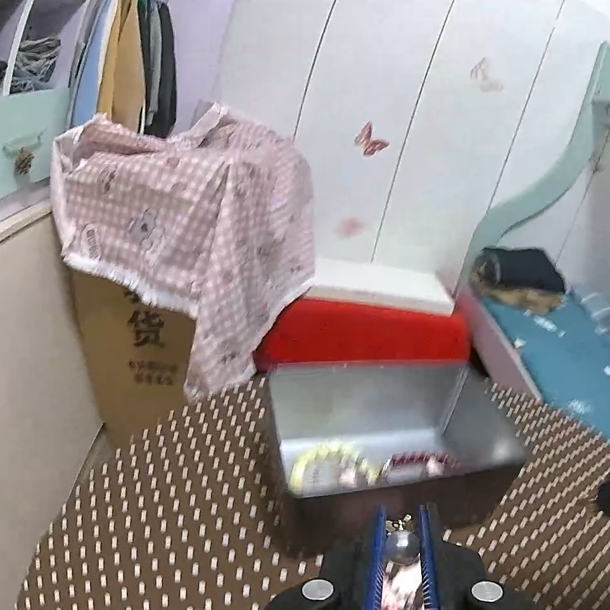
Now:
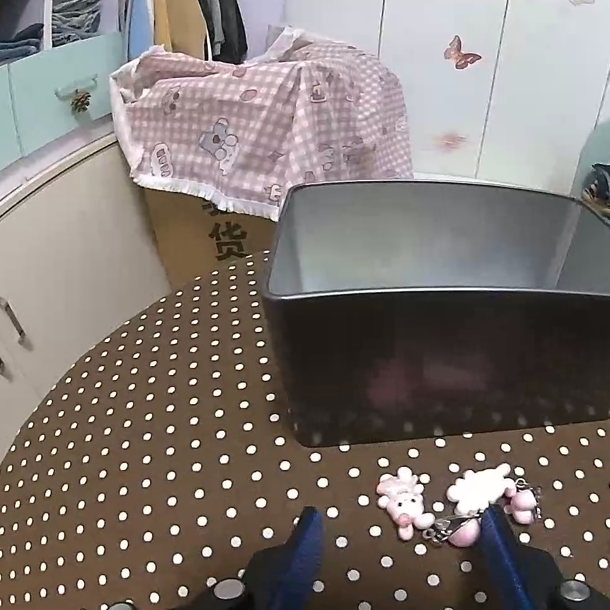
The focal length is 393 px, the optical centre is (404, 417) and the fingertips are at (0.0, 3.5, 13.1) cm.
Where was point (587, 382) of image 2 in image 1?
[470, 503]
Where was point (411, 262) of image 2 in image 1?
[345, 417]
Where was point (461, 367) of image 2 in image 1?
[392, 509]
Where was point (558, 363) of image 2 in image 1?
[449, 496]
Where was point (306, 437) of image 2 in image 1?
[295, 551]
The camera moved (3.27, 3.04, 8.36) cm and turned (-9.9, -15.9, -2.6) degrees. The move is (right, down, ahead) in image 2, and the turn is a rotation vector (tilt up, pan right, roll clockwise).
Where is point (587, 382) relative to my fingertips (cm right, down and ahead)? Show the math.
In image 1: (470, 503)
Lens distortion: too large to triangulate
Depth by eye ≈ 14.0 cm
Right of the camera ≈ 7.1 cm
Down from the camera ≈ -1.3 cm
Offset = (right, down, depth) - fingertips = (7.1, -1.3, 14.0) - (0.0, 3.5, 13.1) = (7.1, -4.8, 0.9) cm
Between the fingers? no
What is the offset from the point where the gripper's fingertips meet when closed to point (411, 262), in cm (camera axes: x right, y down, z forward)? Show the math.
In image 1: (345, 417)
Lens distortion: too large to triangulate
Depth by eye ≈ 19.0 cm
Right of the camera ≈ 0.3 cm
Down from the camera ≈ -7.9 cm
Offset = (right, down, depth) - fingertips = (0.3, -7.9, 19.0) - (0.0, 3.5, 13.1) = (0.3, -11.4, 5.9) cm
Between the fingers? no
